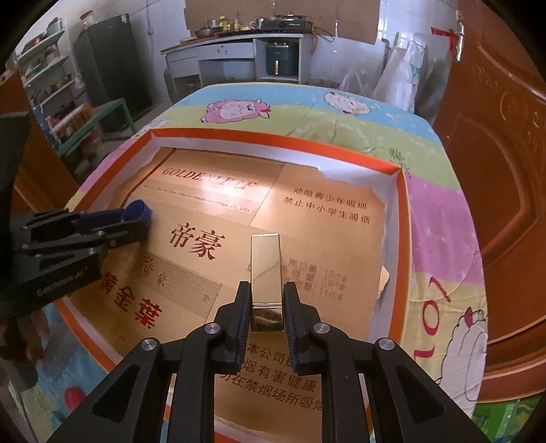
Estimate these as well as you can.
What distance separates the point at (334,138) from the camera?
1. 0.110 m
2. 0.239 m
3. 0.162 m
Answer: 2
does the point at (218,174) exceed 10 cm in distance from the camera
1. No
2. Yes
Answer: 2
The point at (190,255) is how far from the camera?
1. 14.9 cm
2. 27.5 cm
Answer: 1
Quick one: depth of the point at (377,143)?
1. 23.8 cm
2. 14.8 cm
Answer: 1
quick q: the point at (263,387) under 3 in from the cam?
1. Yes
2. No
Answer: 2
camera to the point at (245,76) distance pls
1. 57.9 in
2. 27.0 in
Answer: 1
